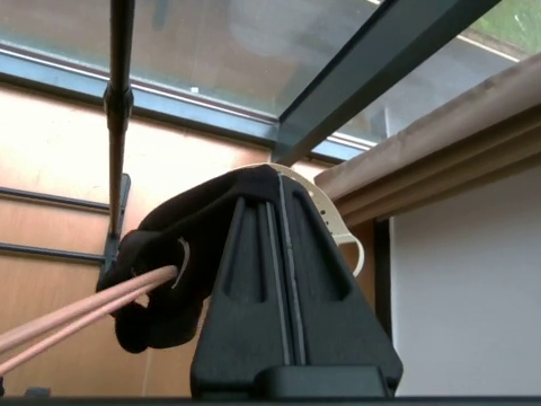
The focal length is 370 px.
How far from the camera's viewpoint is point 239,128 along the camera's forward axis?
1.32 metres

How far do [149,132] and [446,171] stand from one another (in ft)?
3.06

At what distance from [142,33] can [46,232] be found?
2.160ft

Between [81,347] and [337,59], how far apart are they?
1.09 meters

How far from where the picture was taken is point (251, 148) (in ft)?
4.54

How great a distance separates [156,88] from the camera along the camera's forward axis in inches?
48.74

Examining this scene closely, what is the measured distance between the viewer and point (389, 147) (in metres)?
1.01

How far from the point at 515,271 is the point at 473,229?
0.538 ft

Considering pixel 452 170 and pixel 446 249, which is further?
pixel 446 249

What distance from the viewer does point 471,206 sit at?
1.10 metres

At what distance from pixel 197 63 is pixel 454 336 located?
1.14 meters

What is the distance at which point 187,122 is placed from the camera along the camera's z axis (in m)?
1.27

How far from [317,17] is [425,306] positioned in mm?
938

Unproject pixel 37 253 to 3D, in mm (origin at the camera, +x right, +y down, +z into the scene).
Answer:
(-683, 148, 1014)

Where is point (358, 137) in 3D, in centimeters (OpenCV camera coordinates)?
(34.5, -25.7, 144.6)

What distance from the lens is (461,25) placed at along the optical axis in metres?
0.67

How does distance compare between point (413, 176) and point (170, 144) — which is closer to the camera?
point (413, 176)

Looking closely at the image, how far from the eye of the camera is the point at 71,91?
114.1 cm

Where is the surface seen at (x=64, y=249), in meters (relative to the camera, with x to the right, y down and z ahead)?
(-0.620, 0.142, 1.049)

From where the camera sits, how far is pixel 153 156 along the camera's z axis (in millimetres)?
1233
